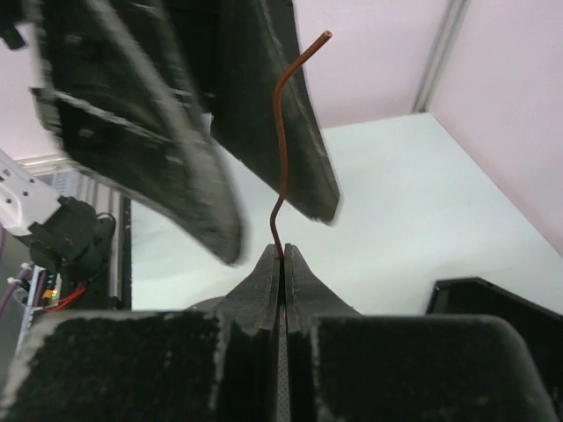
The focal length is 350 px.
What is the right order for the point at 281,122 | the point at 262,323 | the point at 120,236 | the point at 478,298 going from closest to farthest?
the point at 262,323, the point at 281,122, the point at 478,298, the point at 120,236

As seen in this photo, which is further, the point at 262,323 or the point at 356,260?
the point at 356,260

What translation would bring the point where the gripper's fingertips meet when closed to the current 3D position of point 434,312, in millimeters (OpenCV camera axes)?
(208, 122, 327)

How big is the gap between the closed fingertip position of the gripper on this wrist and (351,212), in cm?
50.2

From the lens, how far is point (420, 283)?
1.788 feet

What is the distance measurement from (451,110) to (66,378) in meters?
0.88

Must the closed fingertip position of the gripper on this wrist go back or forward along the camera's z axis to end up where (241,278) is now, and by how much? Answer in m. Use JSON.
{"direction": "forward", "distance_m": 0.398}

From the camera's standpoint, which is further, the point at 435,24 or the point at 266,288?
the point at 435,24

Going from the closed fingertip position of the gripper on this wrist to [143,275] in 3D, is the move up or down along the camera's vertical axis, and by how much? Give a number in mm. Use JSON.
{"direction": "down", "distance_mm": 83}

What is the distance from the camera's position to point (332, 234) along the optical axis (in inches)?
23.79

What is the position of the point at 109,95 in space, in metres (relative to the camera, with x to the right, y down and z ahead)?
(-0.055, -0.037, 0.107)

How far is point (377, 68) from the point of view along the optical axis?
0.77 meters

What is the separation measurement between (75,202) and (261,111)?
1.416 feet

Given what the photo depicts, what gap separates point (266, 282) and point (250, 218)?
0.53 metres

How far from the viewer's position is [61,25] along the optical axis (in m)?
0.10

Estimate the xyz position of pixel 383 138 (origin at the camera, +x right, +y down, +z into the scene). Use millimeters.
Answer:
(220, -168, 774)

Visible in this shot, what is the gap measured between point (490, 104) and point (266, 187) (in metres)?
0.47

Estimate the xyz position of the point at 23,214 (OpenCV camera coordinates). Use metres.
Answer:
(-0.307, 0.002, 0.398)

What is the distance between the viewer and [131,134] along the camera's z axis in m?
0.11

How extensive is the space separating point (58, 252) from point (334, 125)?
65.4 centimetres

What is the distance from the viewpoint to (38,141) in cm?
69.8

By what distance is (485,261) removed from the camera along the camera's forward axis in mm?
572

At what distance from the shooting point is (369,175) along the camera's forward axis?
0.70m

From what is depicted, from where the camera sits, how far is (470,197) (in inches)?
26.13

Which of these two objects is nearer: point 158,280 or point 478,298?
point 478,298

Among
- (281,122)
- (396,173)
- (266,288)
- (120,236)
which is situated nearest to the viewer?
(266,288)
